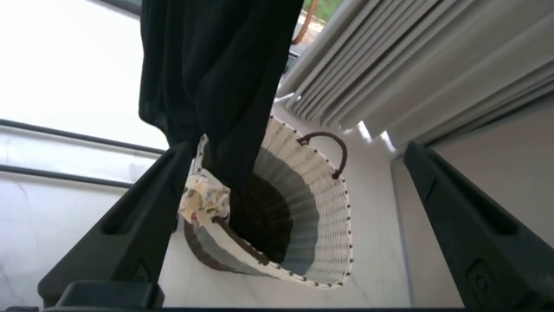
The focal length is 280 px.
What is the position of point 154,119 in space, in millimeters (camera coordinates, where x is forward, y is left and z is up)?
(806, 348, 105)

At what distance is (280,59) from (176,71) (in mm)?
300

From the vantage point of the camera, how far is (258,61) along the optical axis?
0.491 m

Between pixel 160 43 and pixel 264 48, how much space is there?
321 millimetres

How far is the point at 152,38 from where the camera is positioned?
0.654 metres

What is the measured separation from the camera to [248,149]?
0.610 m

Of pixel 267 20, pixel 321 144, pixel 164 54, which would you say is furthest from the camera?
pixel 321 144

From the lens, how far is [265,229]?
1185mm

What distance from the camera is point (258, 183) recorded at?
1221 millimetres

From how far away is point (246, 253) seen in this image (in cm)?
68.1

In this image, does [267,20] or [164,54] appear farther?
[164,54]

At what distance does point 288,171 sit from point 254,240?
0.317 metres

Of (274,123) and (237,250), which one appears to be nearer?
(237,250)

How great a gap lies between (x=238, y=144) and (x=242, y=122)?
5.3 cm

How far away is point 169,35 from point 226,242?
491 mm

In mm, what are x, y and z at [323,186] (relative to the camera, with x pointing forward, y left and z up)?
(1112, -190, -123)

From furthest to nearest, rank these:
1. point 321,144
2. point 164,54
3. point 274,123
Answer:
point 321,144, point 274,123, point 164,54

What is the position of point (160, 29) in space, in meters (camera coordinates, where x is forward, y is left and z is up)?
(0.633, 0.261, 0.286)

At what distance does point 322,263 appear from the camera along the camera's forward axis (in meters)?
0.960

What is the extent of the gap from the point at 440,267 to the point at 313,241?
34.76 inches

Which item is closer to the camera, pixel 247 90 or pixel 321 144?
pixel 247 90

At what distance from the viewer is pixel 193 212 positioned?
67.0 centimetres

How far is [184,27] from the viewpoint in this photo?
57.7 centimetres
